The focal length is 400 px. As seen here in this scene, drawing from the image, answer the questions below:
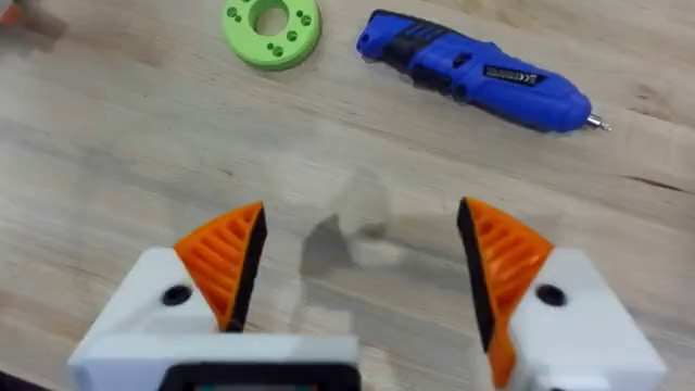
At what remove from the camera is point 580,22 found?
1.211 feet

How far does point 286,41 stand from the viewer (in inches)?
14.14

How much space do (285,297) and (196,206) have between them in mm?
119

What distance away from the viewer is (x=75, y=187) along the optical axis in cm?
37.9

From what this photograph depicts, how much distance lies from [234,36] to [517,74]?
9.81 inches

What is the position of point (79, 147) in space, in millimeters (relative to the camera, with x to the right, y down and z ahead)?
(-262, -41, 381)

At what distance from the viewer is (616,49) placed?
1.200 feet

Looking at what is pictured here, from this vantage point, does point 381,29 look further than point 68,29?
No

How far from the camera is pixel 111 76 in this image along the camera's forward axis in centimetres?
38.5

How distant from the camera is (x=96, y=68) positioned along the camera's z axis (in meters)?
0.39

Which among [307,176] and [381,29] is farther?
[307,176]

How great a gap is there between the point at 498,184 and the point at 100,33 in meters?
0.41

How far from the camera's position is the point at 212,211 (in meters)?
0.37

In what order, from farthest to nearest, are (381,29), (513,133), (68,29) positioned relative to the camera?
(68,29) → (513,133) → (381,29)

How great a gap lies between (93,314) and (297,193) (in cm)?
22.1

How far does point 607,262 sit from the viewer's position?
0.35 m

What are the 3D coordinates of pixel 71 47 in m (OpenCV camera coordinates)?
(-0.275, -0.140, 0.389)
